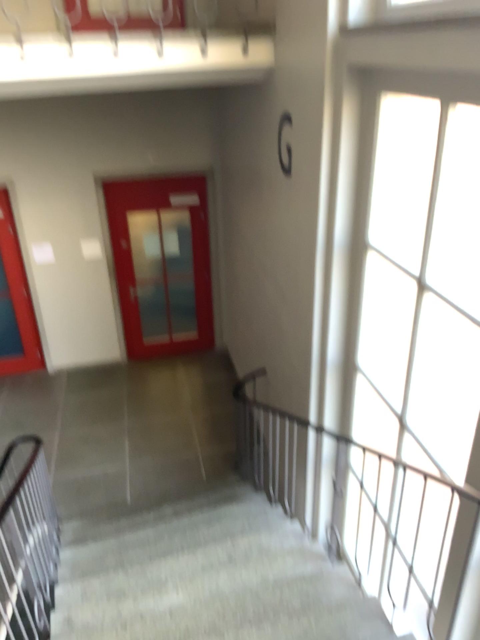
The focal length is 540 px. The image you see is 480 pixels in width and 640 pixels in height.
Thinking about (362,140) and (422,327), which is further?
(362,140)

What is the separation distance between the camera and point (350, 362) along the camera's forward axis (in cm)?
360

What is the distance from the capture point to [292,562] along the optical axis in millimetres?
3191

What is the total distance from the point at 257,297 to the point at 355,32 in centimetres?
265

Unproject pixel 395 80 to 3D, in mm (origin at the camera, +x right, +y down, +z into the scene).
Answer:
(739, -1143, 2586)

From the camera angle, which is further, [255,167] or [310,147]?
[255,167]

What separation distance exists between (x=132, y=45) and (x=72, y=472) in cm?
354

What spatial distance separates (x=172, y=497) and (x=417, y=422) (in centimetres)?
259

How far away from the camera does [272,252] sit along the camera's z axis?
4.35 m

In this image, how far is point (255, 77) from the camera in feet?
12.9

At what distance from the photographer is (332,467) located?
3041 mm

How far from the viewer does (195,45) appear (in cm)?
355

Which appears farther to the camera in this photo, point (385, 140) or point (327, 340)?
point (327, 340)

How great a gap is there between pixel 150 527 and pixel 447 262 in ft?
9.62

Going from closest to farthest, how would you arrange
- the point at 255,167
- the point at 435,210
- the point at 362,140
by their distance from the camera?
the point at 435,210, the point at 362,140, the point at 255,167

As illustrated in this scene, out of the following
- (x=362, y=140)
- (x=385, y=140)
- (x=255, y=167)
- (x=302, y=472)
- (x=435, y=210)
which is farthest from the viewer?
(x=255, y=167)

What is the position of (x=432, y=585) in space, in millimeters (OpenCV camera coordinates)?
(759, 1058, 2137)

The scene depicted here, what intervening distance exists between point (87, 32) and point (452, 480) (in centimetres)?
318

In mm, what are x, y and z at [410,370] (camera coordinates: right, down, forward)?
(889, 273, 2836)

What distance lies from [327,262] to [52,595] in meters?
2.55

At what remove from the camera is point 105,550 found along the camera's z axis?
380cm

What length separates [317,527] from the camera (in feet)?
11.0

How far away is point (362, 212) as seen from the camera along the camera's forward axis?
10.5 feet
